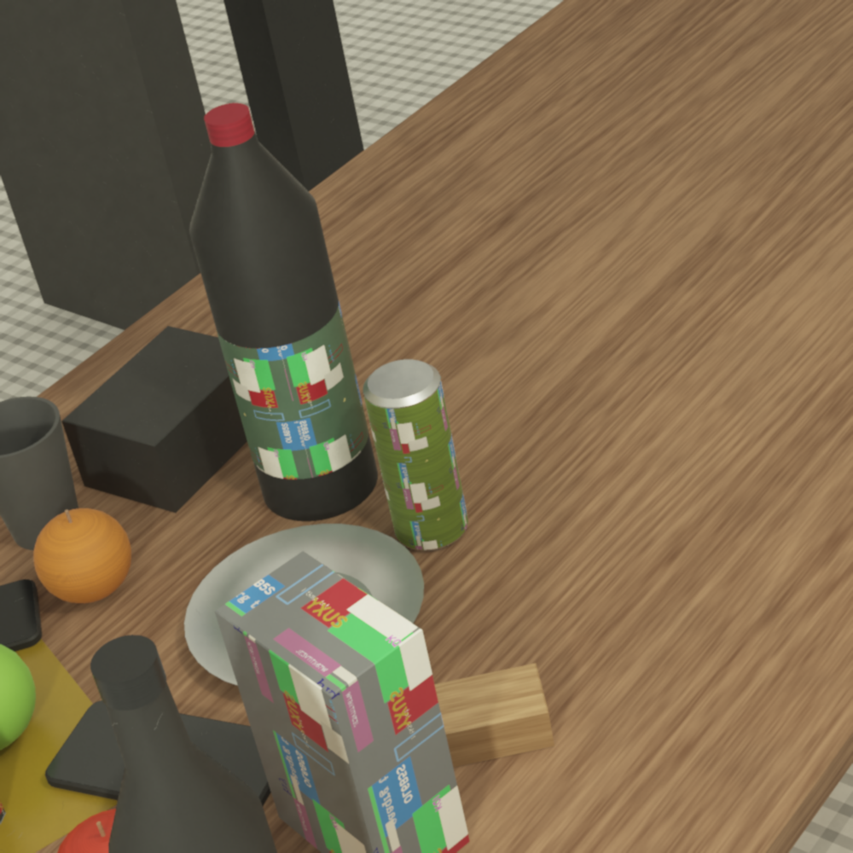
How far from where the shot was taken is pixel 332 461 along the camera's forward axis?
132.6cm

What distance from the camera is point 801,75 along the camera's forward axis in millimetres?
1777

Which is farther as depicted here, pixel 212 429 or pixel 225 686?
pixel 212 429

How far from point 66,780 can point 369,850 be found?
241 mm

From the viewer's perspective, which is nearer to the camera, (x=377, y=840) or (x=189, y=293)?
(x=377, y=840)

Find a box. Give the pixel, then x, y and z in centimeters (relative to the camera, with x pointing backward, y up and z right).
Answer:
(159, 422), at (-137.1, 0.3, -19.8)

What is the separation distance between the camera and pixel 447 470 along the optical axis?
126.9cm

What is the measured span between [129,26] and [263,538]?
138.3 cm

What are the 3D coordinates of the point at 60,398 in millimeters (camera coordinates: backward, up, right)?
(-1538, 23, -304)

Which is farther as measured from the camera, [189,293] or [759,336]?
[189,293]

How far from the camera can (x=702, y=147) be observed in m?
1.698

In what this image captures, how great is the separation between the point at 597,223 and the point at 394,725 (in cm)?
72.8

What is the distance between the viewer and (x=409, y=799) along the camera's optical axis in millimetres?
1033

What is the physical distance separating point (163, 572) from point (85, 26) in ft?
4.716

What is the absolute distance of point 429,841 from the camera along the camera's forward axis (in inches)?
41.74

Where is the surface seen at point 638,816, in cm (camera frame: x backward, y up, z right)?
(-108.2, -22.8, 12.4)

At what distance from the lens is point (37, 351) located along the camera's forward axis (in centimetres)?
297.4

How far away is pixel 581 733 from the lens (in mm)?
1142
